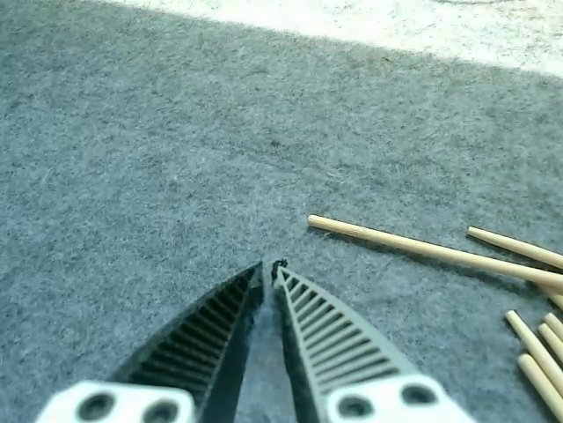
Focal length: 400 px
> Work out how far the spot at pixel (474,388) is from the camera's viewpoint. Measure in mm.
156 mm
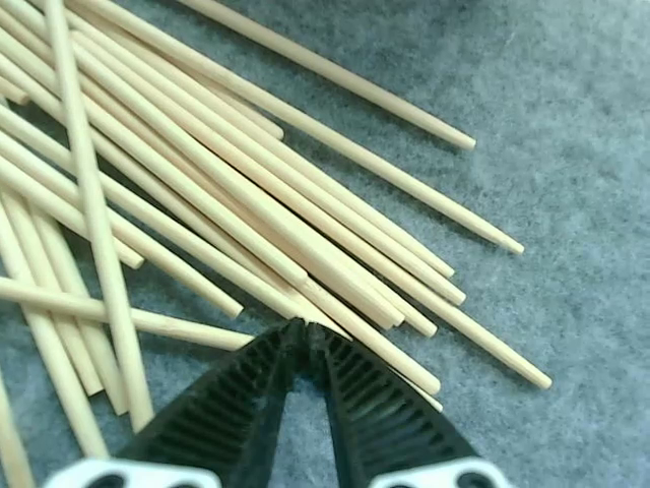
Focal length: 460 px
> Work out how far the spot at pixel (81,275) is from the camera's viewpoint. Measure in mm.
136 mm
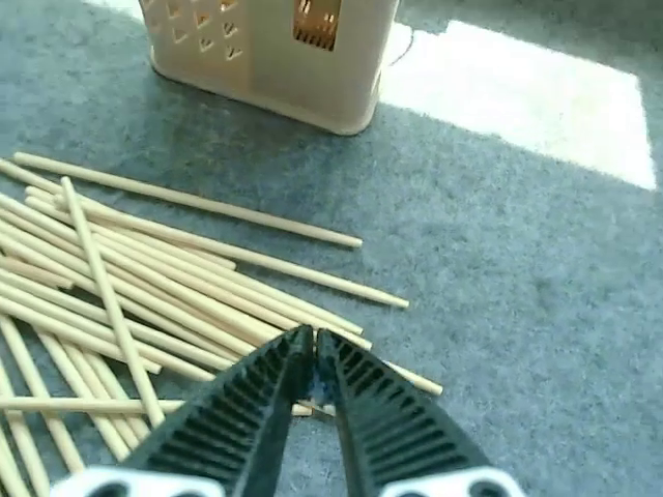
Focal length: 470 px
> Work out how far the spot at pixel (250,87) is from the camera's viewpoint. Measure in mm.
279 mm
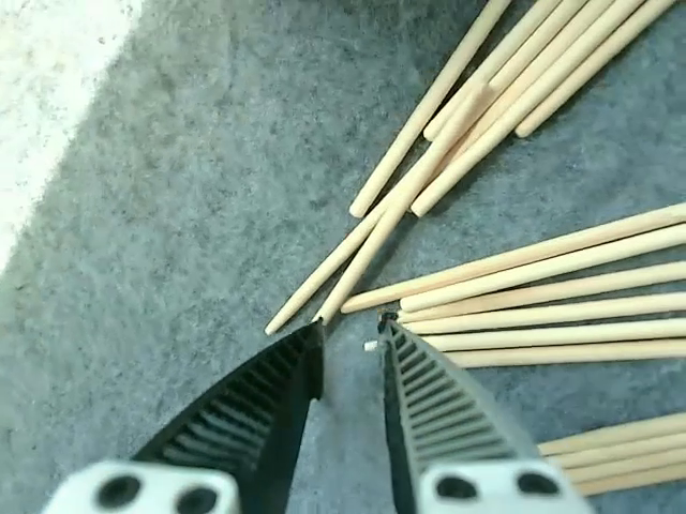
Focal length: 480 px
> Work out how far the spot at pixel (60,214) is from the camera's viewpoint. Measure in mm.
212 mm
